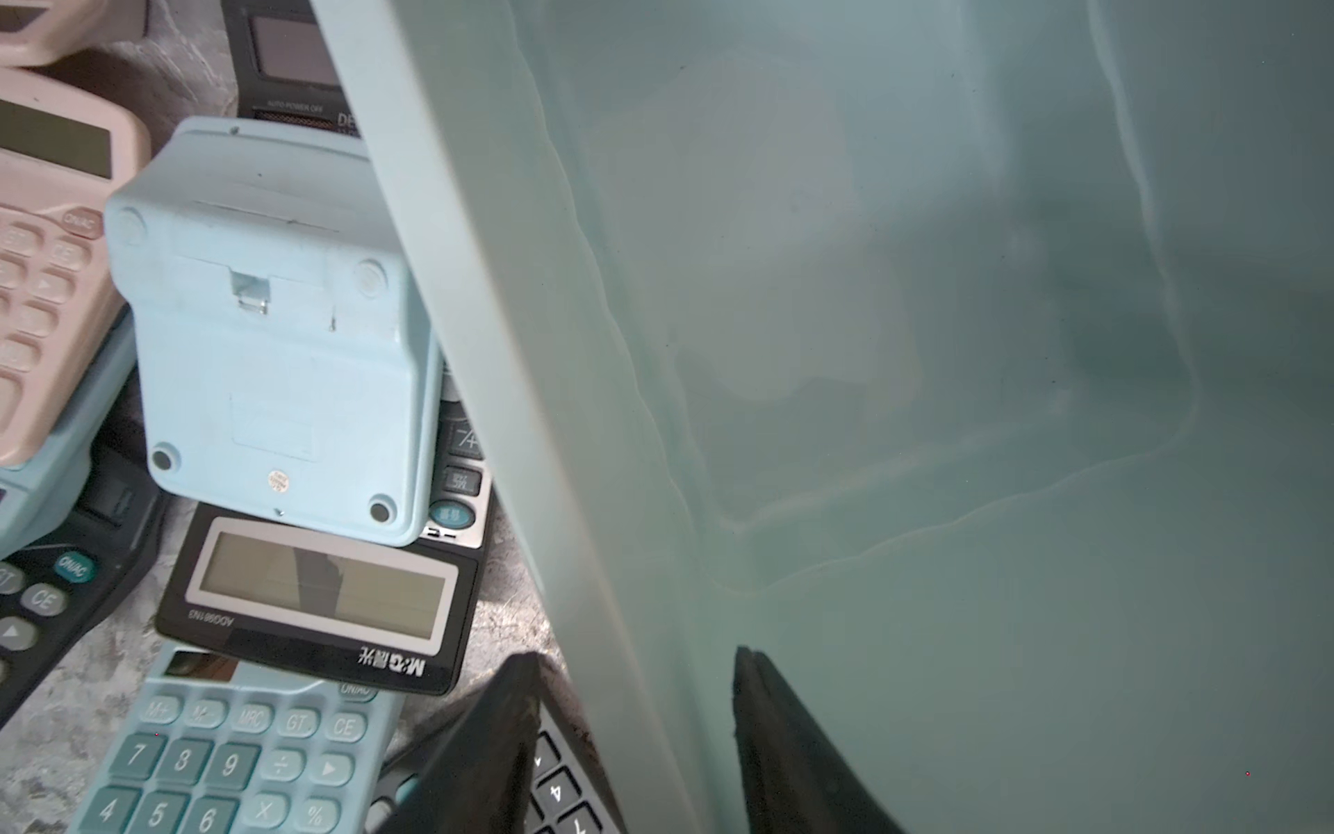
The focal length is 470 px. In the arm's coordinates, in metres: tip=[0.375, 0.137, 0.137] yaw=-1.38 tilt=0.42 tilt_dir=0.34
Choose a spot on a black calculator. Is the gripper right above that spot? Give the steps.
Black calculator: pixel (122, 513)
Where the gripper would land: (643, 677)
Gap right in the picture ≈ -0.257 m
Gap up in the picture ≈ -0.004 m
Picture right, in the arm's axes = (cos(yaw), sin(yaw)) = (cos(-1.38), sin(-1.38)) = (0.190, -0.982)
Picture up, in the arm's axes = (-sin(yaw), cos(yaw)) = (0.982, 0.190)
Move = gap right × picture right + gap up × picture up = -0.257 × (0.190, -0.982) + (-0.004) × (0.982, 0.190) = (-0.053, 0.252) m
New position = tip + move = (0.375, 0.137) + (-0.053, 0.252) = (0.322, 0.389) m
Length of the move = √((-0.053)² + 0.252²) = 0.258 m
Lined up (within 0.02 m)? 0.258 ≥ 0.02, so no
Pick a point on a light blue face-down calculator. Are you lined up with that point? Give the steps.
Light blue face-down calculator: pixel (289, 354)
Where the gripper would land: (643, 677)
Gap right in the picture ≈ -0.136 m
Gap up in the picture ≈ 0.065 m
Picture right, in the arm's axes = (cos(yaw), sin(yaw)) = (cos(-1.38), sin(-1.38)) = (0.190, -0.982)
Picture up, in the arm's axes = (-sin(yaw), cos(yaw)) = (0.982, 0.190)
Move = gap right × picture right + gap up × picture up = -0.136 × (0.190, -0.982) + 0.065 × (0.982, 0.190) = (0.038, 0.146) m
New position = tip + move = (0.375, 0.137) + (0.038, 0.146) = (0.413, 0.283) m
Length of the move = √(0.038² + 0.146²) = 0.151 m
Lined up (within 0.02 m)? 0.151 ≥ 0.02, so no
